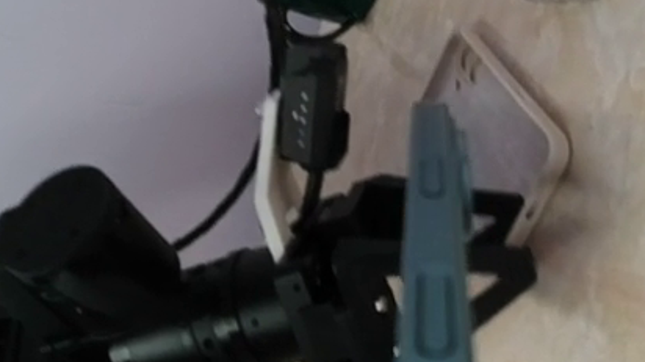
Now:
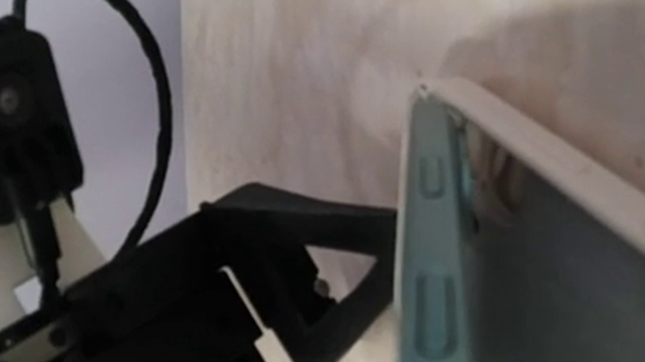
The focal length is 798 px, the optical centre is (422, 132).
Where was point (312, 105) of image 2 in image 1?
hidden
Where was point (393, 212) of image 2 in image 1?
[523, 281]
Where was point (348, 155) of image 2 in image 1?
hidden
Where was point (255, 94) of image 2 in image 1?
hidden
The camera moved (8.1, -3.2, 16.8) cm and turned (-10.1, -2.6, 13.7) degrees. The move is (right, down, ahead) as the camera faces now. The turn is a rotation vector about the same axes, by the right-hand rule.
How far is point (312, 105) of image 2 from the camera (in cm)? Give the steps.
In image 1: hidden, so can't triangulate
Depth ~ 30.4 cm
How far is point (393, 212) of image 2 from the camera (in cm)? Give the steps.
In image 1: (523, 281)
Lens distortion: small
With the camera's turn undone = (523, 281) rotated by (10.1, 2.6, -13.7) degrees = (574, 108)
Shift in x = 574 - 393 = 181 px
Pixels from centre = 574 - 422 = 152 px
Depth = (focal length * move right - pixels from centre * move ahead) / shift = (798 * 8.1 - 152 * 16.8) / 181 = (6463.8 - 2553.6) / 181 = 3910.2 / 181 = 21.6 cm
